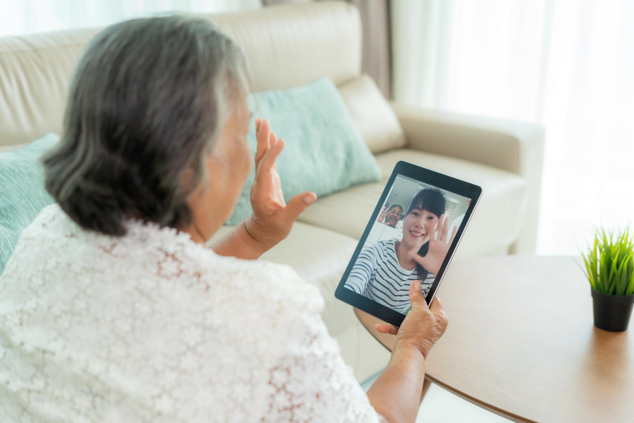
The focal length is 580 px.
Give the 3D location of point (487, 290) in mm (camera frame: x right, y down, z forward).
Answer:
(380, 176, 1287)

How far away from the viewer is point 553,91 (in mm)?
2719

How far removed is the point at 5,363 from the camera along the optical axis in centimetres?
69

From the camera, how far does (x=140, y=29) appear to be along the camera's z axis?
2.06 feet

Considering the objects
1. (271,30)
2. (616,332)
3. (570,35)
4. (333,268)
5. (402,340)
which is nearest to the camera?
(402,340)

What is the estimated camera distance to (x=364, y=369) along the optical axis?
1747 mm

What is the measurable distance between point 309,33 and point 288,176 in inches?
30.8

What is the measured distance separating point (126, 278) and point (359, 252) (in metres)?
0.51

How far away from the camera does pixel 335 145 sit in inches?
78.5

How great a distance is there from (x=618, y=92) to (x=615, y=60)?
0.14 m

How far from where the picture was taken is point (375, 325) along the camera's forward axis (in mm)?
1029

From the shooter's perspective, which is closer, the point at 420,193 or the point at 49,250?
the point at 49,250

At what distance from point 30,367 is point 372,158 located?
158cm

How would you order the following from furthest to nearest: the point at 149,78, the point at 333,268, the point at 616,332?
the point at 333,268 → the point at 616,332 → the point at 149,78

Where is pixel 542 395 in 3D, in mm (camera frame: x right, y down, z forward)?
(366, 297, 932)

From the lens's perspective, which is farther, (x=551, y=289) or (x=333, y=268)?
(x=333, y=268)

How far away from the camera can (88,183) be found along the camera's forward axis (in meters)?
0.61

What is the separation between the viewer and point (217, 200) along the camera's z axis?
2.26ft

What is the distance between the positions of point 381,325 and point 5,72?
1214 millimetres

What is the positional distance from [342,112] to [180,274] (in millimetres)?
1545

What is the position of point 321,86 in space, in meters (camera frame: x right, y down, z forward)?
(0.02, -0.46, 2.12)

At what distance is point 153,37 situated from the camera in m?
0.62

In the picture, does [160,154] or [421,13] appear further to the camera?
[421,13]
